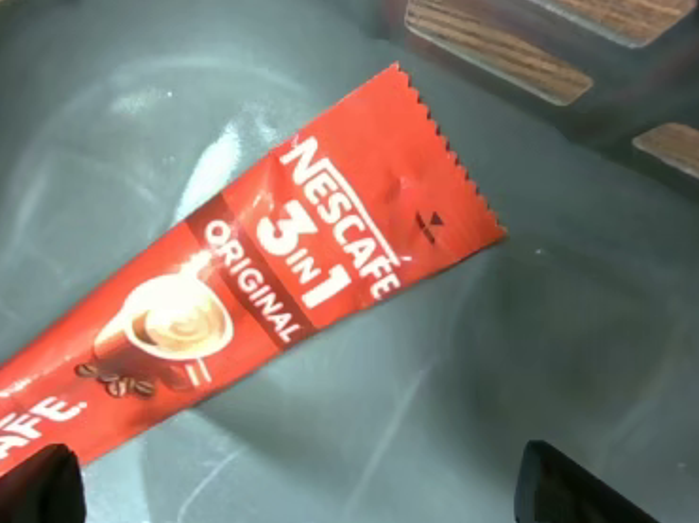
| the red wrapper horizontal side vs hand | right |
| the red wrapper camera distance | 0.120m |
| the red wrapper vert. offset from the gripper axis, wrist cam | up: 0.028m |
